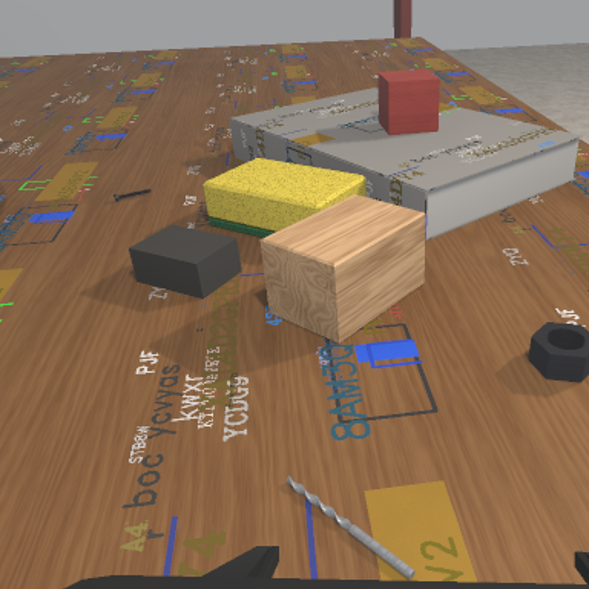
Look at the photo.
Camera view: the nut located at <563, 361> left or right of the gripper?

right

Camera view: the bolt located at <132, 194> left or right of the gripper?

left

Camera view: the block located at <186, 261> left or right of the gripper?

left

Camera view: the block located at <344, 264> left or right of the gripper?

left

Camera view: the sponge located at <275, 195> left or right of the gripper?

left

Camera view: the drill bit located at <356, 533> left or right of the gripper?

left

